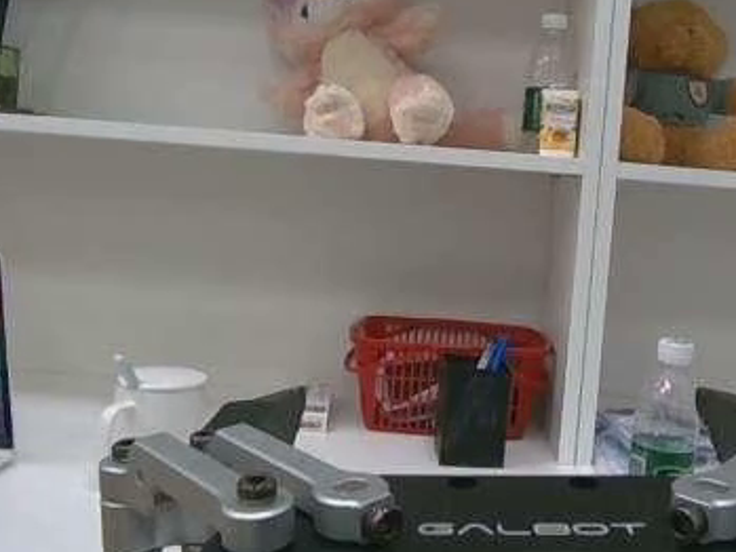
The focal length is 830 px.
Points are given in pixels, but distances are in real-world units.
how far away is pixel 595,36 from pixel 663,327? 46.2 cm
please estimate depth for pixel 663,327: 114.1 cm
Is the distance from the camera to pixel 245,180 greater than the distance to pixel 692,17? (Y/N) Y
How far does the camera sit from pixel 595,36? 87.6 cm
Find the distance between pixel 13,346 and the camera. 121.5 cm
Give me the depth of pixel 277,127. 115.0 cm
